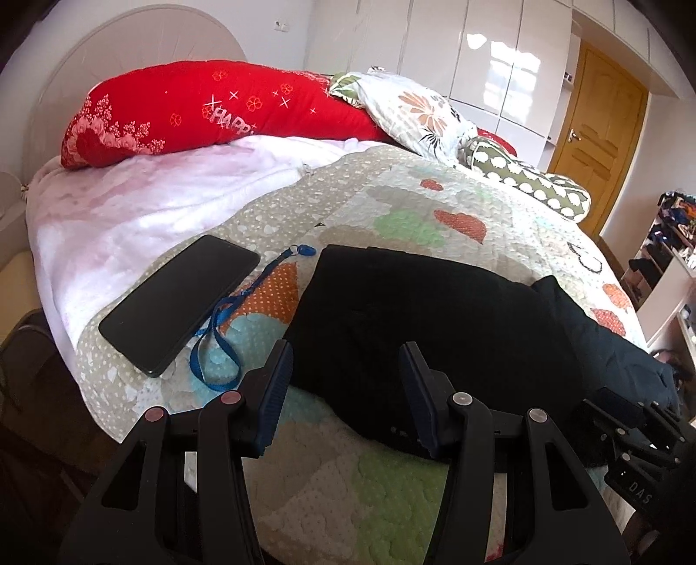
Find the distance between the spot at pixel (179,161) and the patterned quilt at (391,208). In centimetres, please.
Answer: 48.6 cm
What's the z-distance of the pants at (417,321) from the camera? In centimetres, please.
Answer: 18.5 cm
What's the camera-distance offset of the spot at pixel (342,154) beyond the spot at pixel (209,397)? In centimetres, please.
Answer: 38.5 cm
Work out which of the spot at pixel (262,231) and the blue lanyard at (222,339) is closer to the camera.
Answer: The blue lanyard at (222,339)
